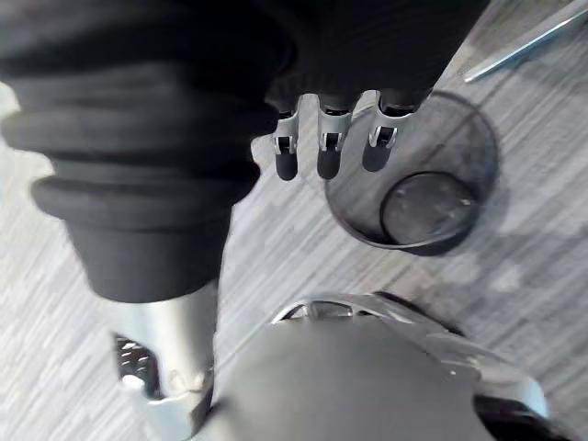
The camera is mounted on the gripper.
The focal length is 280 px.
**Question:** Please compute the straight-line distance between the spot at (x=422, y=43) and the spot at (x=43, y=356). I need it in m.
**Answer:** roughly 1.420 m

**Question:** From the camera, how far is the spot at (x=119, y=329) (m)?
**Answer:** roughly 0.108 m

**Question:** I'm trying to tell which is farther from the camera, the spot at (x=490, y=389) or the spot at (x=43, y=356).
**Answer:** the spot at (x=43, y=356)

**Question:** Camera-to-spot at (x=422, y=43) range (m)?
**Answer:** roughly 0.061 m

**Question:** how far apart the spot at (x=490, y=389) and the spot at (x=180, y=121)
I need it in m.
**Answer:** roughly 0.175 m

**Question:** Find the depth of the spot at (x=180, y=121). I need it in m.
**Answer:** roughly 0.072 m

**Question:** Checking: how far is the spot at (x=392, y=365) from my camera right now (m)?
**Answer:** roughly 0.143 m

